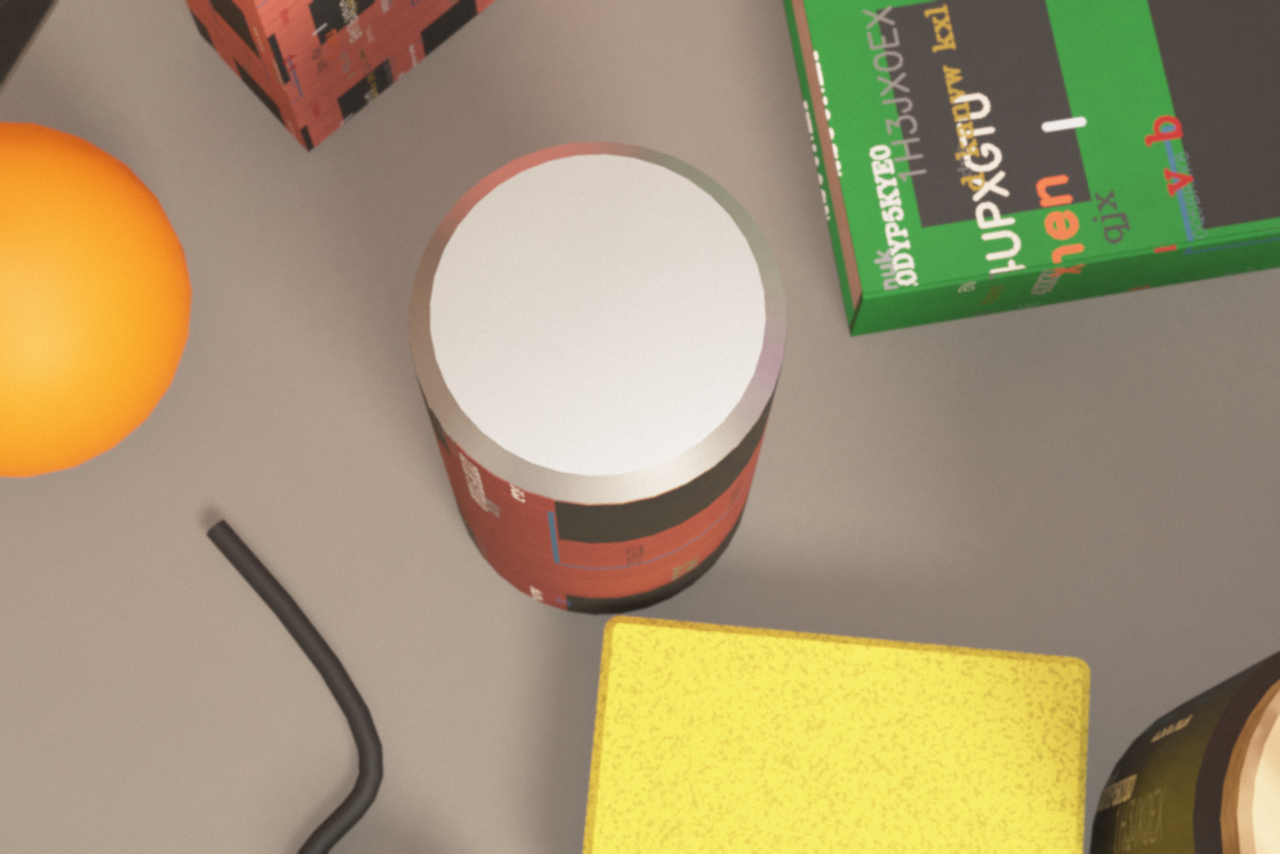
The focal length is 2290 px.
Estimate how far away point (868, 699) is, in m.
0.477
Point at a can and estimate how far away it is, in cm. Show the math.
Location: (599, 370)
Opposite edges: (409, 329), (767, 420)
Size in the image = √((767 − 409)² + (420 − 329)²) = 369 px
True size ≈ 6.4 cm
Depth = focal length × true size / size in the image = 2290 × 6.4 / 369 = 39.7 cm
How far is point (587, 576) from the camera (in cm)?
45.8
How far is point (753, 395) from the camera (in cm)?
39.4
